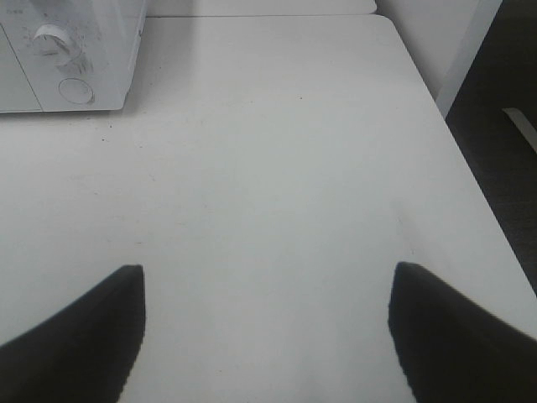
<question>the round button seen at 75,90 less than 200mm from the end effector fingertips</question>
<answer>No</answer>
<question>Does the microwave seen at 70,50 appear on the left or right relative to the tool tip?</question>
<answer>Left</answer>
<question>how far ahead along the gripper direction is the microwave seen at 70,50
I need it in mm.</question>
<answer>Roughly 348mm</answer>
